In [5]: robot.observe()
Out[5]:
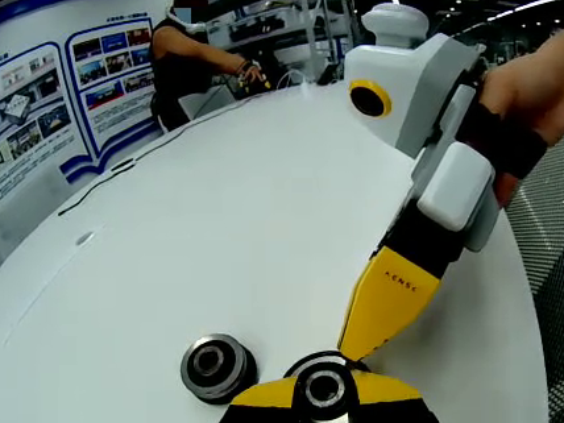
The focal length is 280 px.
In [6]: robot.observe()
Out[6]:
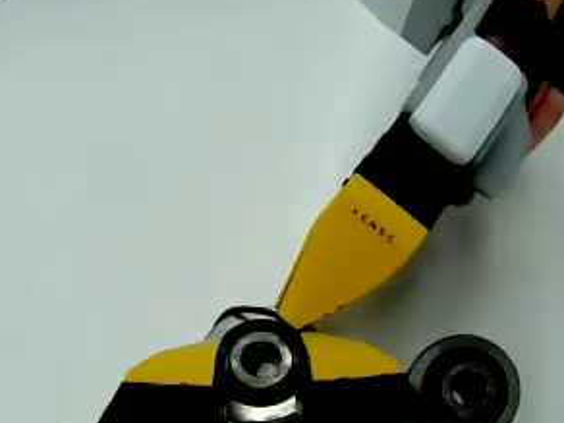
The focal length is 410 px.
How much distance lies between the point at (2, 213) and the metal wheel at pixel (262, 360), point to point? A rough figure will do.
It's about 170 mm.

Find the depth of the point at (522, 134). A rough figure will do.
Looks like 110 mm.

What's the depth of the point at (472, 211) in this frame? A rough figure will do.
Looks like 188 mm.

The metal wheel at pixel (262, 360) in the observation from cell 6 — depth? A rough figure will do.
That's 130 mm.

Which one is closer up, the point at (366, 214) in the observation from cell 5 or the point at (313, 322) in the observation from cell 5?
The point at (313, 322) in the observation from cell 5 is closest.

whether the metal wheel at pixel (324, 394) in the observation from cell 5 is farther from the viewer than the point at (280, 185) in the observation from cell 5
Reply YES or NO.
NO

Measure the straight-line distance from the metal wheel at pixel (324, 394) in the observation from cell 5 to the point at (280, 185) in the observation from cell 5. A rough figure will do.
Estimated: 278 mm.

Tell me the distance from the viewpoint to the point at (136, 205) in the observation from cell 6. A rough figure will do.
The depth is 198 mm.

